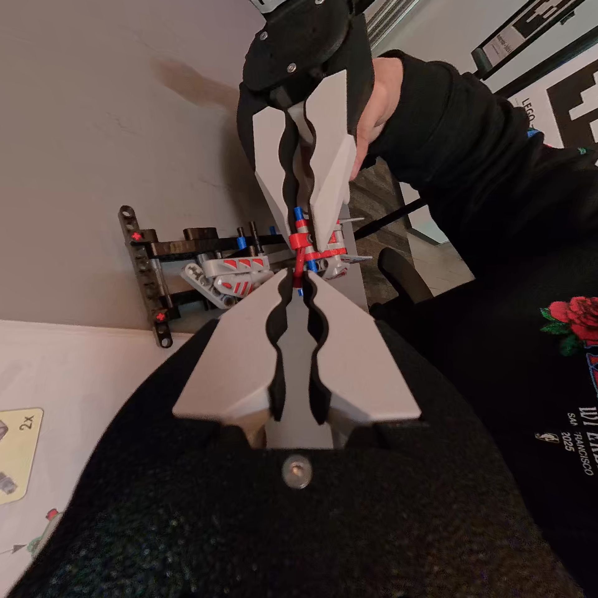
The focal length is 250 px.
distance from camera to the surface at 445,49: 240.4 cm
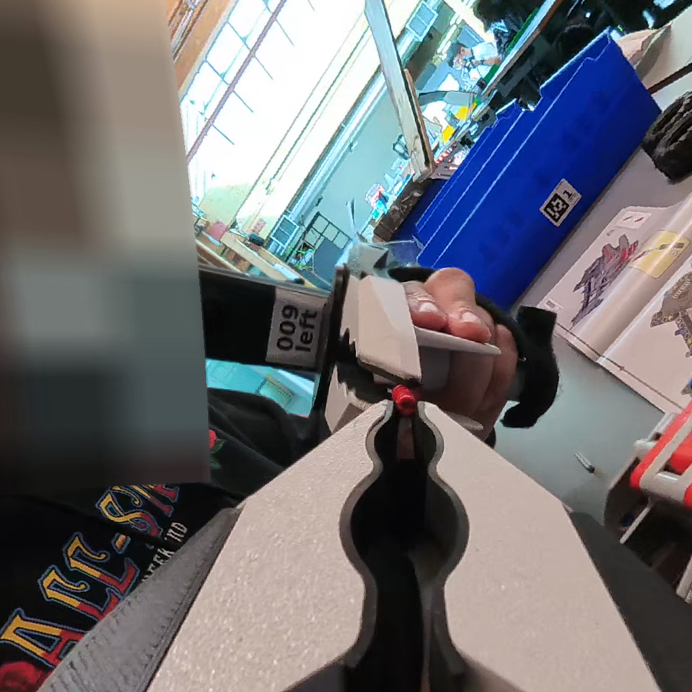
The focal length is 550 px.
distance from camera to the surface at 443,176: 168.6 cm
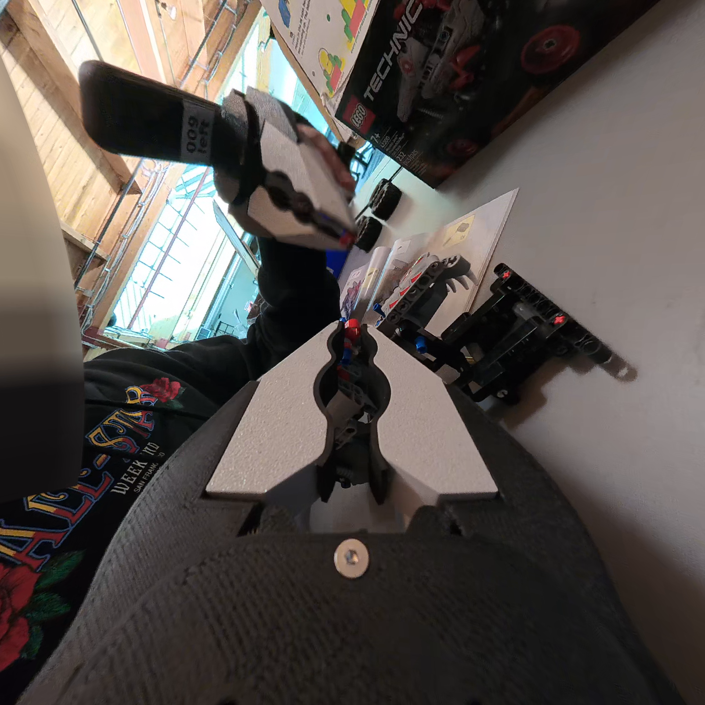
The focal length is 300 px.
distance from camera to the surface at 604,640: 4.3 cm
